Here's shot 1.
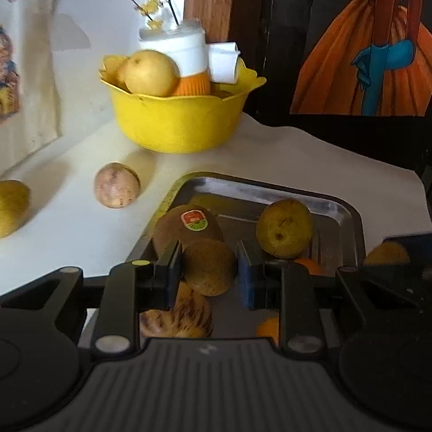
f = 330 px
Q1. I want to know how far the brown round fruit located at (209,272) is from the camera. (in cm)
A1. 13.6 cm

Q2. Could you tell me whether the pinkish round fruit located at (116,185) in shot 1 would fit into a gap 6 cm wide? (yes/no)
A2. yes

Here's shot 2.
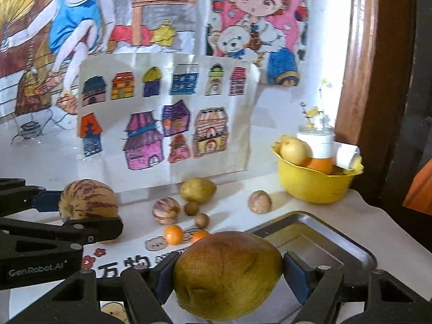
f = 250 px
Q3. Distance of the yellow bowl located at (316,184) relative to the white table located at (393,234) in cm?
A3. 21.0 cm

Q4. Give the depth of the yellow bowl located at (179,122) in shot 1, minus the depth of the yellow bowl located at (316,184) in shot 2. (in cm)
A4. -11.5 cm

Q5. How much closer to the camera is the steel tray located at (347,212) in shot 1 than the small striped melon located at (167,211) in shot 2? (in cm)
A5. 9.0 cm

